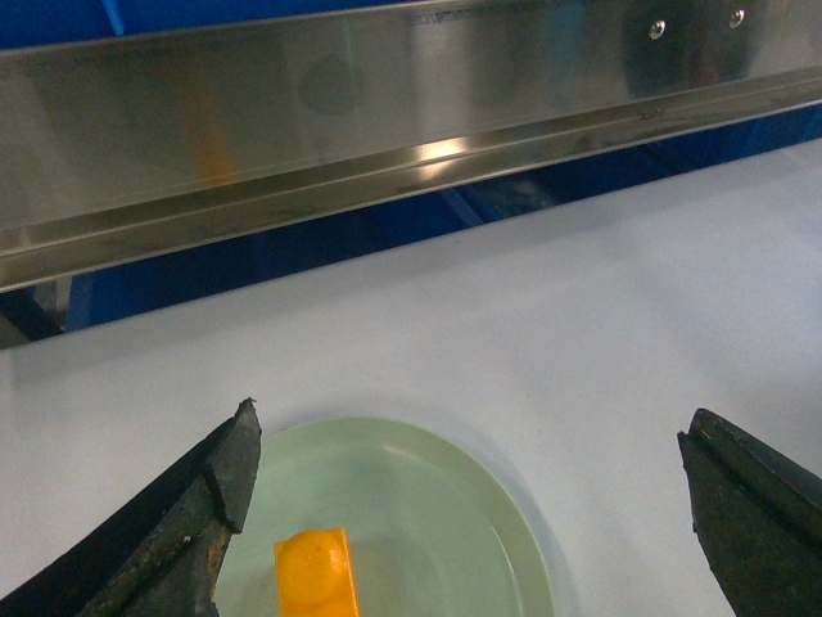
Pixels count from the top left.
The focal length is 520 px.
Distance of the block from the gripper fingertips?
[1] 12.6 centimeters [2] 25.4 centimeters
1
